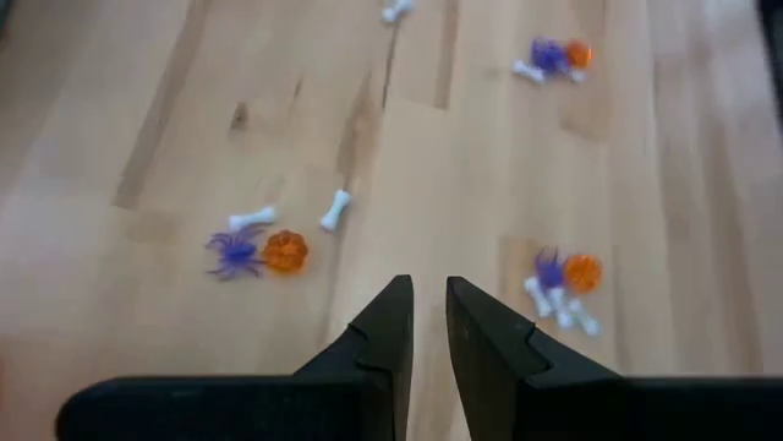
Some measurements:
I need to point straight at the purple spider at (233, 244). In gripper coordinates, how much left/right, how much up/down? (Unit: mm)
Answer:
97 mm left; 27 mm down
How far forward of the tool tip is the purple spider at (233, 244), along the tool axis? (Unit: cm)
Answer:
9.8 cm
